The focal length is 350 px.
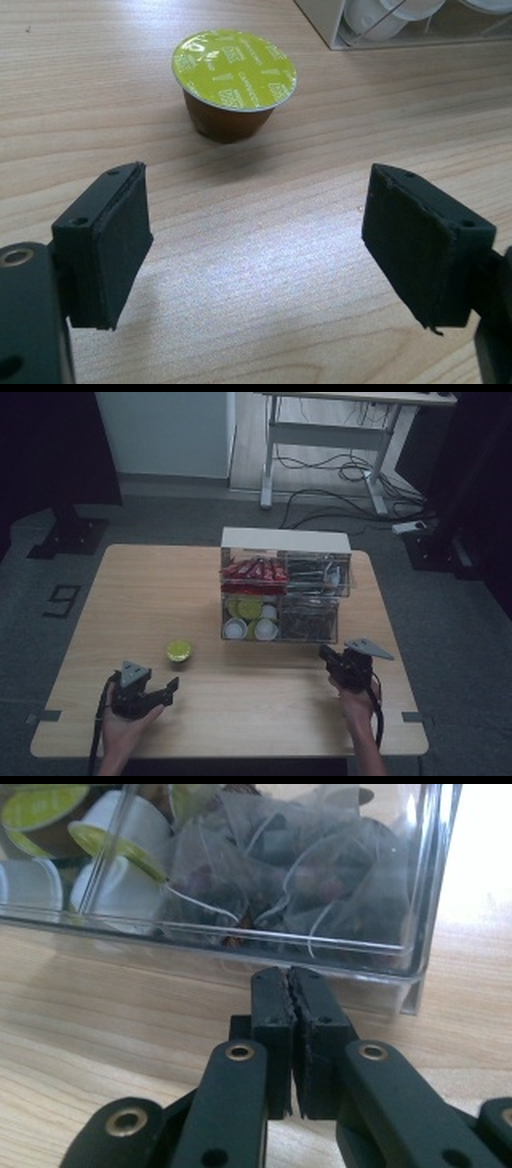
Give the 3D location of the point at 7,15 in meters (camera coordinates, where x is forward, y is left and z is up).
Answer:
(0.190, 0.143, 0.102)

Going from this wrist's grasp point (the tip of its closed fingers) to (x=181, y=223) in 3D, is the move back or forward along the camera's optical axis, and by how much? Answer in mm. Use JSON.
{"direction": "forward", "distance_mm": 33}

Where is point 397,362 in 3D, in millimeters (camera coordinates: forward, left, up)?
(128, -51, -62)

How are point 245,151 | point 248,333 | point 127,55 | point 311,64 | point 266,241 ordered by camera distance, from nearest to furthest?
point 248,333
point 266,241
point 245,151
point 127,55
point 311,64

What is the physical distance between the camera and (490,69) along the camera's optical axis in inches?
10.26

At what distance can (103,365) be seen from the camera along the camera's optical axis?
108mm

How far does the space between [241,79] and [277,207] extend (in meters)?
0.057

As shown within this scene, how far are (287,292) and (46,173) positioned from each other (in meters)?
0.110

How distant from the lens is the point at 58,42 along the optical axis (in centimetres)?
18.6

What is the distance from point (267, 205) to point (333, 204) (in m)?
0.031

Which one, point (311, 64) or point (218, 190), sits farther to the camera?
point (311, 64)

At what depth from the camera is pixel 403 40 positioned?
0.246 m

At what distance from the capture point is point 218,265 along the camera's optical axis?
13.5cm

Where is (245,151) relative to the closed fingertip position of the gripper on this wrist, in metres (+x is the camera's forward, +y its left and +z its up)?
(0.061, 0.003, 0.015)

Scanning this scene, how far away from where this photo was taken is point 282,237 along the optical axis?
5.78 inches

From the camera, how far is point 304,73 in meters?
0.214

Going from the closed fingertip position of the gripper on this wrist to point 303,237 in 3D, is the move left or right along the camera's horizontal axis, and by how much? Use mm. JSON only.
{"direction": "right", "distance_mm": 22}

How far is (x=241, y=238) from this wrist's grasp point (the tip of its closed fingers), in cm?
4.2

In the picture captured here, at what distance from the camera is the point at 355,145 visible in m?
0.188

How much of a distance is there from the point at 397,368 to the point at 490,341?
0.225ft

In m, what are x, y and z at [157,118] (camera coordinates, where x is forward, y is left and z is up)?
(0.169, 0.049, 0.036)

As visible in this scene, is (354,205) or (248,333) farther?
(354,205)

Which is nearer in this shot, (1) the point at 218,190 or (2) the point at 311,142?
(1) the point at 218,190

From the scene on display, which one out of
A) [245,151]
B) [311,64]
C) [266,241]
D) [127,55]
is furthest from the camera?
[311,64]

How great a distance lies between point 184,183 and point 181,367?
73 millimetres

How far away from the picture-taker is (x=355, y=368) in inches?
4.88

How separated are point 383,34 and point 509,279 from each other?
0.666 feet
